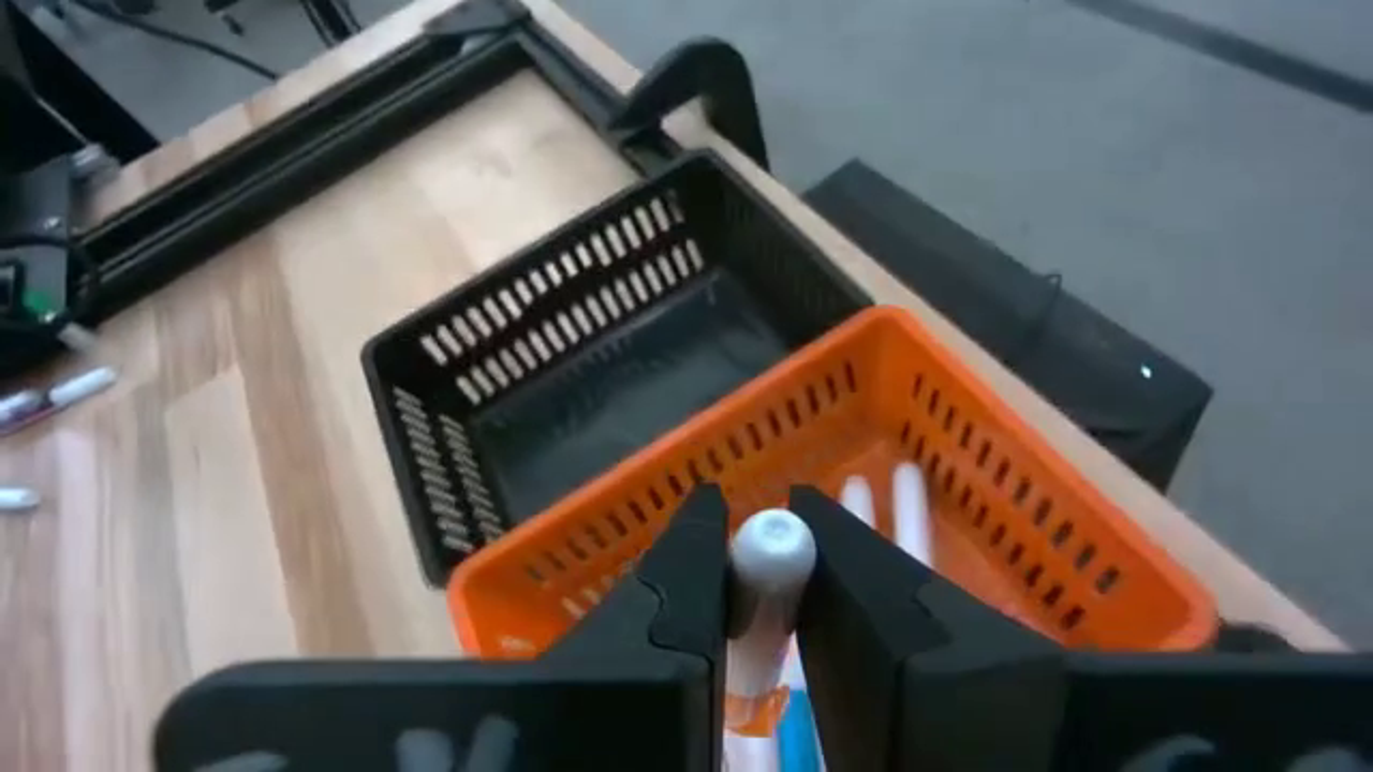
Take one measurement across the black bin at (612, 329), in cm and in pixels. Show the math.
True size ≈ 15.6 cm
Edges: (393, 471), (780, 216)
Apparent size = √((780 − 393)² + (471 − 216)²) = 463 px
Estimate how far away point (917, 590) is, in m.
0.070
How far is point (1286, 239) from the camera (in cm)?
114.6
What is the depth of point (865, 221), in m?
0.758
